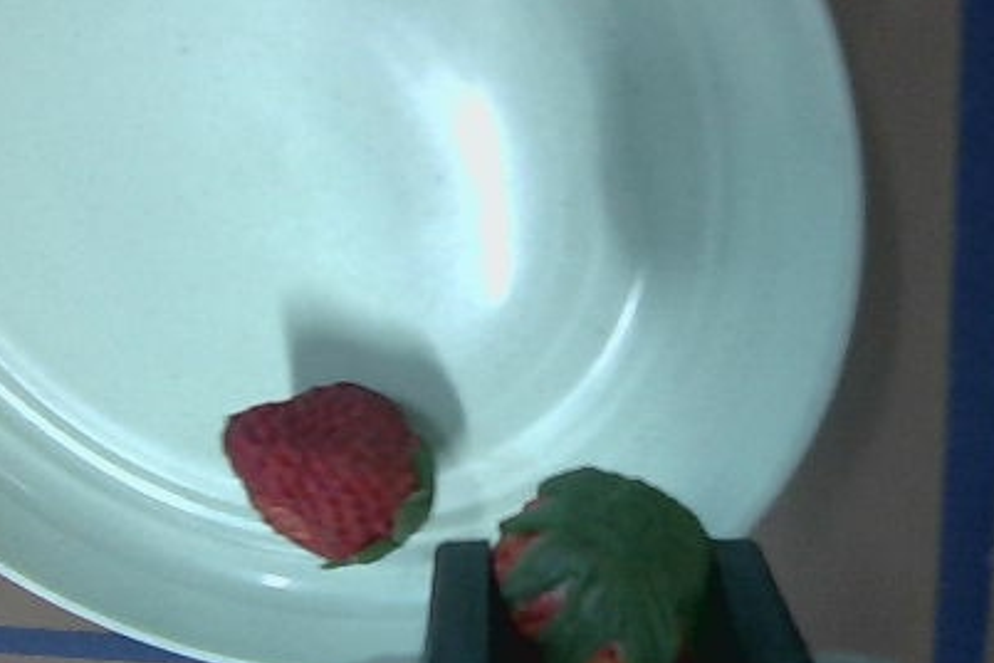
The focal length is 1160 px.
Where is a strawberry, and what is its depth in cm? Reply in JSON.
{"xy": [332, 463], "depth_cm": 20.5}
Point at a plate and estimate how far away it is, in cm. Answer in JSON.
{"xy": [171, 85], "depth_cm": 19.1}
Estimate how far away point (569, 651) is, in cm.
13.5
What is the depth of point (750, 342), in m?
0.181
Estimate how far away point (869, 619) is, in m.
0.231
